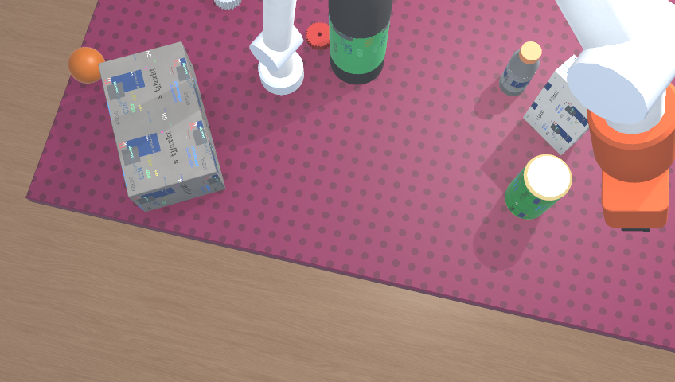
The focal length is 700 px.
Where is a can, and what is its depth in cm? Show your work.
Position in the image: (538, 186)
Edges: (521, 171), (553, 203)
Apparent size = sqrt((553 - 521)^2 + (203 - 171)^2) = 45 px
Real size: about 6.1 cm
Distance = focal length * real size / apparent size = 700 * 6.1 / 45 = 94.9 cm
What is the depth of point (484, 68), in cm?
113.4
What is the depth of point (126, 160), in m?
0.998
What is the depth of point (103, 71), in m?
1.035
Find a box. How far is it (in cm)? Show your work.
Position in the image: (160, 127)
Edges: (139, 53), (179, 201)
Apparent size = sqrt((179 - 139)^2 + (201 - 53)^2) = 153 px
Real size: about 22.8 cm
Distance = focal length * real size / apparent size = 700 * 22.8 / 153 = 104.3 cm
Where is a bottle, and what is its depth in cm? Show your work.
Position in the image: (520, 69)
Edges: (509, 62), (533, 75)
Apparent size = sqrt((533 - 509)^2 + (75 - 62)^2) = 27 px
Real size: about 4.1 cm
Distance = focal length * real size / apparent size = 700 * 4.1 / 27 = 106.3 cm
